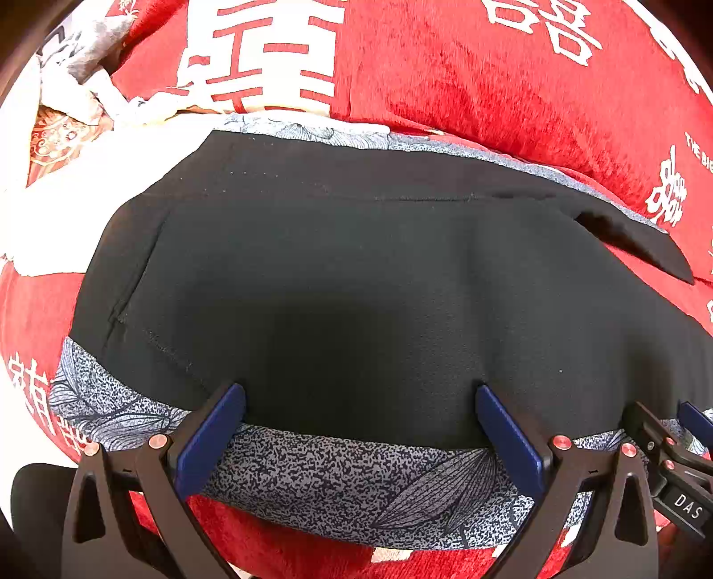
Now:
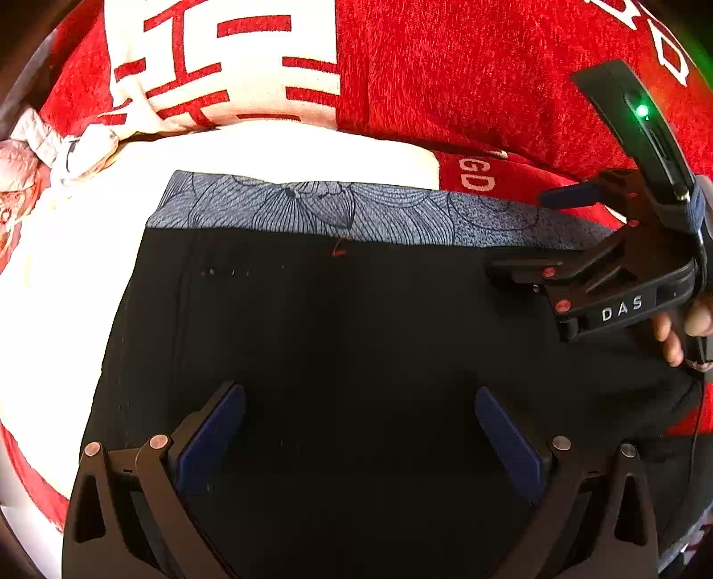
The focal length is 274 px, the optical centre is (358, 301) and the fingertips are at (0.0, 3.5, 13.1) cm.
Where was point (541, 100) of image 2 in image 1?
[458, 90]
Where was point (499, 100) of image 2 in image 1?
[431, 94]
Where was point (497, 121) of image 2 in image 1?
[432, 109]
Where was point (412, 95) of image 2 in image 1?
[377, 96]
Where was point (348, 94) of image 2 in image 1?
[338, 96]
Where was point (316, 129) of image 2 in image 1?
[315, 117]
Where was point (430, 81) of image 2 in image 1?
[388, 87]
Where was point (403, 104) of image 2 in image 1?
[372, 102]
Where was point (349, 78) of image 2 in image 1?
[339, 87]
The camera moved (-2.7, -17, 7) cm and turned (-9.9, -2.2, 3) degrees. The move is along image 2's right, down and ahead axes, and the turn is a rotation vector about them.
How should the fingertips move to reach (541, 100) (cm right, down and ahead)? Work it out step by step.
In image 1: (458, 90)
Lens distortion: too large to triangulate
Depth by eye ≈ 15.2 cm
Right of the camera ≈ 16.3 cm
Down from the camera ≈ -17.8 cm
From the fingertips = (right, down, depth) - fingertips = (16.3, -17.8, 15.2) - (0.0, 3.5, 13.1) = (16.3, -21.3, 2.1) cm
Between the fingers? no
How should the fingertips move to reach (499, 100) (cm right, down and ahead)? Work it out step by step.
In image 1: (431, 94)
Lens distortion: too large to triangulate
Depth by eye ≈ 17.1 cm
Right of the camera ≈ 12.6 cm
Down from the camera ≈ -17.9 cm
From the fingertips = (right, down, depth) - fingertips = (12.6, -17.9, 17.1) - (0.0, 3.5, 13.1) = (12.6, -21.4, 4.0) cm
Between the fingers? no
